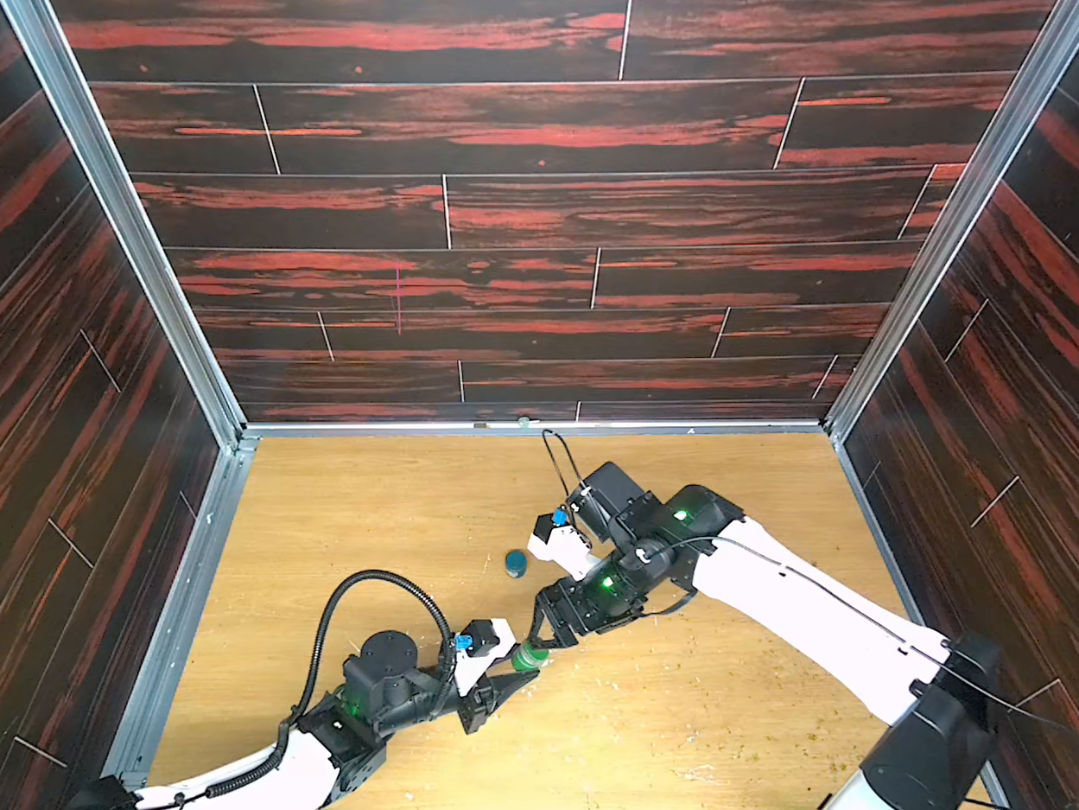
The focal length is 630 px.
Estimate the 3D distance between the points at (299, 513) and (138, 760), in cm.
43.5
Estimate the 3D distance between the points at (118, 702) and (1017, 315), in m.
1.347
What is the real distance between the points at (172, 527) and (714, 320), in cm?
97.2
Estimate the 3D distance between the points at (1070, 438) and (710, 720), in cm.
55.3
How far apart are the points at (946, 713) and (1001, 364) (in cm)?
64.8
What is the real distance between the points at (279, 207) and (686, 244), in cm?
59.4
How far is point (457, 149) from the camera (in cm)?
83.1
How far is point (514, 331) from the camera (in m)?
1.084
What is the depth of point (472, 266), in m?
0.975
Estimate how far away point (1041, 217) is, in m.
0.796
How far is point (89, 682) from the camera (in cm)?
85.1
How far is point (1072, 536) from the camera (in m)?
0.742
